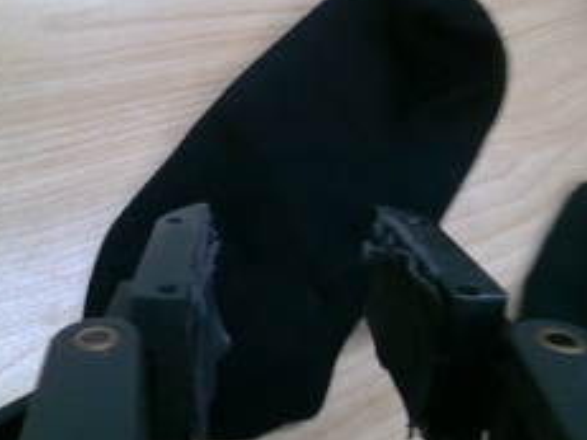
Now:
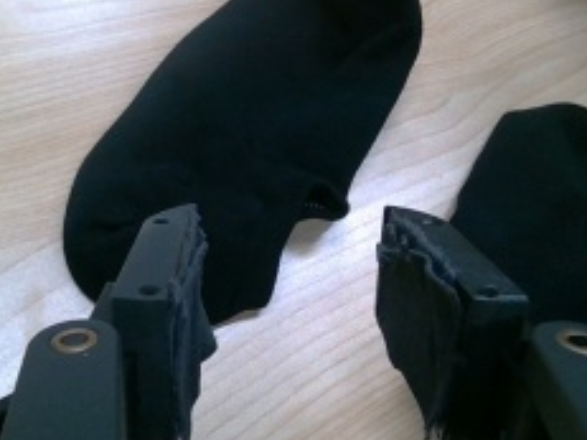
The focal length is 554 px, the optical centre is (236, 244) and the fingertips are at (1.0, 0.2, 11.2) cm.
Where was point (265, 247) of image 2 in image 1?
[320, 357]
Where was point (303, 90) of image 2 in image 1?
[365, 150]
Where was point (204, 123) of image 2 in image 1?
[254, 191]
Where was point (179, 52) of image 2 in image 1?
[229, 96]
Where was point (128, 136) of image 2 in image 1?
[165, 202]
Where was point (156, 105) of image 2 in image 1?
[197, 160]
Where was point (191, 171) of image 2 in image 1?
[236, 252]
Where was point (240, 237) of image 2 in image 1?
[292, 346]
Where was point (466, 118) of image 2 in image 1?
[536, 186]
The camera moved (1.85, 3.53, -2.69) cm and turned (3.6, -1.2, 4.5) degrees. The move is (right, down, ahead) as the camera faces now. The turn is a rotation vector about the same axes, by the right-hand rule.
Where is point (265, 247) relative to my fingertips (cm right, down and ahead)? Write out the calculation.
In image 1: (320, 357)
Lens distortion: small
With the camera's turn undone = (320, 357) rotated by (-3.6, 1.2, -4.5) degrees = (343, 387)
Disparity in y = 387 - 247 = 140 px
Pixels from centre = 387 - 244 = 143 px
Depth = (focal length · move down - pixels from centre · move ahead) / disparity = (554 · 3.53 - 143 · (-2.69)) / 140 = (1955.62 - (-384.67)) / 140 = 2340.29 / 140 = 16.7 cm
Right of the camera = (x - centre x) · depth / focal length = (265 - 236) · 16.7 / 554 = 0.9 cm
Down from the camera = (y - centre y) · depth / focal length = (247 - 244) · 16.7 / 554 = 0.1 cm
Offset = (right, down, depth) - fingertips = (0.9, 0.1, 16.7) - (1.0, 0.2, 11.2) = (-0.1, -0.1, 5.5) cm
Between the fingers? no
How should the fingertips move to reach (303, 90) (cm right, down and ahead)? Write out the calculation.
In image 1: (365, 150)
Lens distortion: small
With the camera's turn undone = (365, 150) rotated by (-3.6, 1.2, -4.5) degrees = (370, 175)
Disparity in y = 175 - 90 = 85 px
Pixels from centre = 175 - 244 = -69 px
Depth = (focal length · move down - pixels from centre · move ahead) / disparity = (554 · 3.53 - (-69) · (-2.69)) / 85 = (1955.62 - 185.61) / 85 = 1770.01 / 85 = 20.8 cm
Right of the camera = (x - centre x) · depth / focal length = (303 - 236) · 20.8 / 554 = 2.5 cm
Down from the camera = (y - centre y) · depth / focal length = (90 - 244) · 20.8 / 554 = -5.8 cm
Offset = (right, down, depth) - fingertips = (2.5, -5.8, 20.8) - (1.0, 0.2, 11.2) = (1.5, -6.0, 9.6) cm
Between the fingers? no
